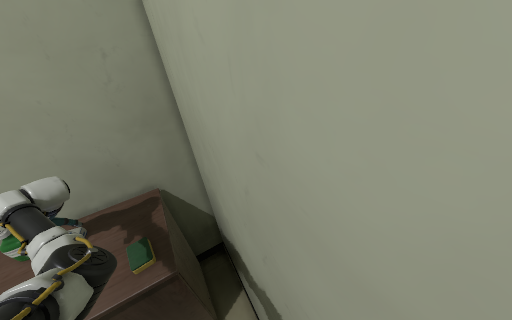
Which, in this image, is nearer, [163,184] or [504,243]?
[504,243]

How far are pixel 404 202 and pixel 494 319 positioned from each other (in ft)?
0.144

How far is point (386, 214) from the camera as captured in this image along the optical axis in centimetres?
8.6

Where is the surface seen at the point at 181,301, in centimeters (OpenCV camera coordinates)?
(-28.7, 54.6, 72.9)

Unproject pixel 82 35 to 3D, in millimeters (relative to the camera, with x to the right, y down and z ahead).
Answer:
(-481, -345, 524)

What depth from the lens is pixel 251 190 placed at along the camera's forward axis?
0.869 ft

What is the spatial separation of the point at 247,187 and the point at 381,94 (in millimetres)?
226

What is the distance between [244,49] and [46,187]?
2.038ft

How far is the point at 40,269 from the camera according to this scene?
0.293 metres

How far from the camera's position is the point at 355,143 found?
0.087m

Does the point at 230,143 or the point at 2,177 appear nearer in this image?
the point at 230,143

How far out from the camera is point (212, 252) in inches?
55.12

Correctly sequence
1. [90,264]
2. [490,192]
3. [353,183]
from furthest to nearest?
1. [90,264]
2. [353,183]
3. [490,192]

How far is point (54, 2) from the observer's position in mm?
472

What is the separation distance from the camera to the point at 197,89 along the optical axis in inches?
13.13

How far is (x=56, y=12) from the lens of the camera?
0.482 metres

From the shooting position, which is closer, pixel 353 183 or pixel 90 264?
pixel 353 183

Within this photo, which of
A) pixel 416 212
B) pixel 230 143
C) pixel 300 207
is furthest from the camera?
pixel 230 143

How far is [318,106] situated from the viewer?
9.9 centimetres

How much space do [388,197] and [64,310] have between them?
0.383 m

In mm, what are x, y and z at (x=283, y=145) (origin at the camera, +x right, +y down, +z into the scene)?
(21, -11, 144)

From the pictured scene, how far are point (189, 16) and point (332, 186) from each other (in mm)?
255

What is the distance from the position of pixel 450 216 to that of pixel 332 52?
0.075 meters
